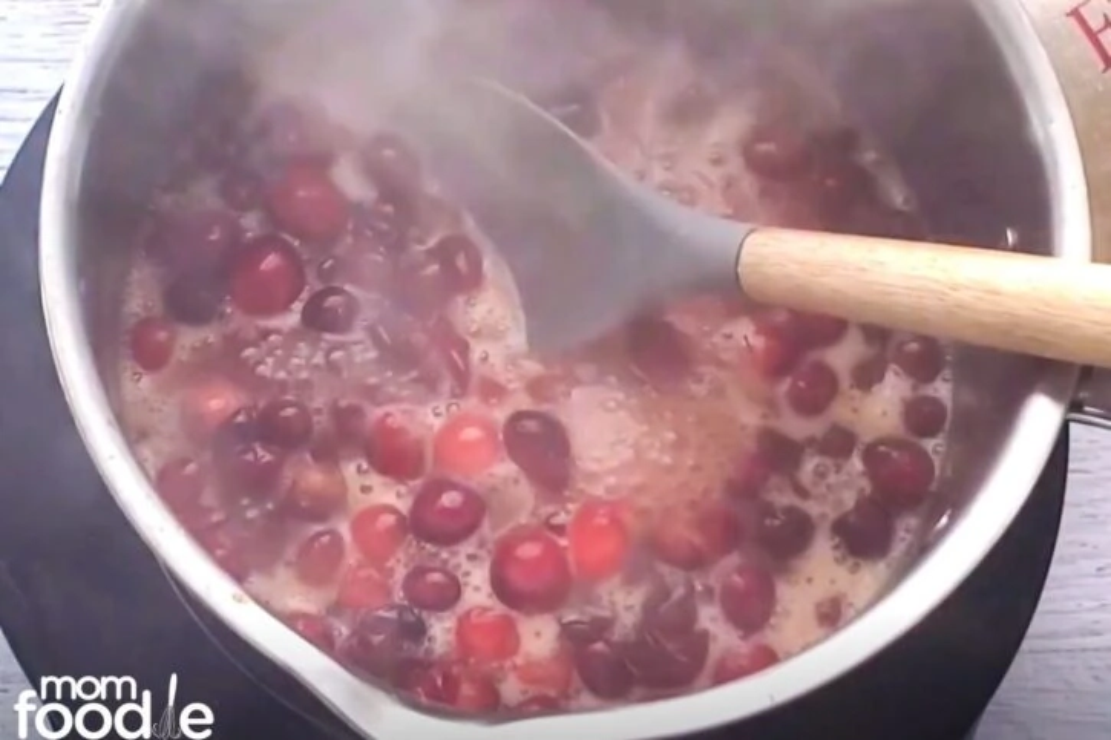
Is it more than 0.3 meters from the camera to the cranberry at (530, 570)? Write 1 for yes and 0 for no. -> 1
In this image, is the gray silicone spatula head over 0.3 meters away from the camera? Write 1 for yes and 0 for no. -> 1
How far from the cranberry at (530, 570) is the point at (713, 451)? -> 0.045 meters.
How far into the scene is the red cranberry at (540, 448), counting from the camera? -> 0.432 meters.
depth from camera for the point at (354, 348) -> 0.442 meters.
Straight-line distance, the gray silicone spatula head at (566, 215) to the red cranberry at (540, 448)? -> 0.045 meters.
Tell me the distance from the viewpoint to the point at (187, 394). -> 0.435 meters.
